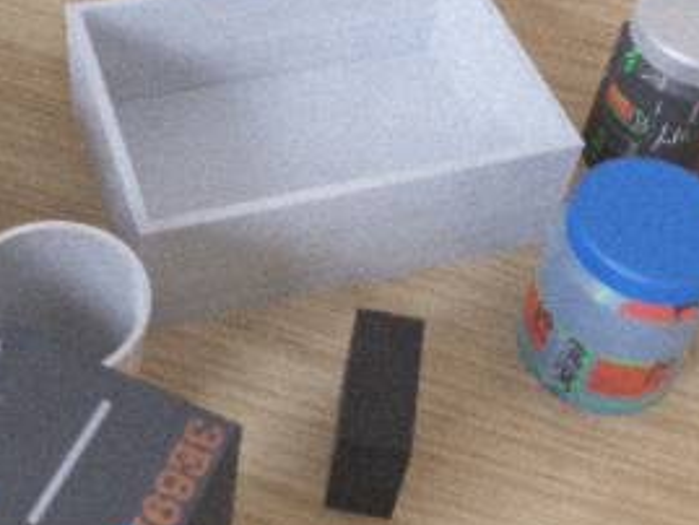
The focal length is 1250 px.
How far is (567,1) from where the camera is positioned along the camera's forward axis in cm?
74.0

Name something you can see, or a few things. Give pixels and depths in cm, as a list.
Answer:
- jar [627,284]: 49.6 cm

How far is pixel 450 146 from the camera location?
0.652m

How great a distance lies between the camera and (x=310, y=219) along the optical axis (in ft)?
1.775

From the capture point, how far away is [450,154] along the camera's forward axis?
0.649 m

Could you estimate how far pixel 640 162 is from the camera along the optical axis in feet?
1.735

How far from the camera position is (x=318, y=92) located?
66.5cm
